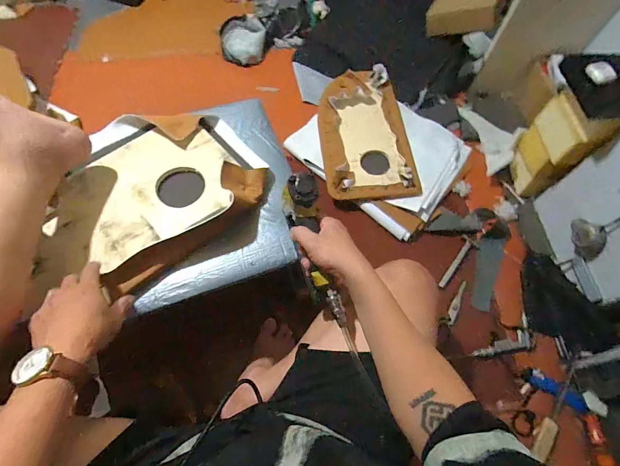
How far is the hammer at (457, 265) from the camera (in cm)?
85.7
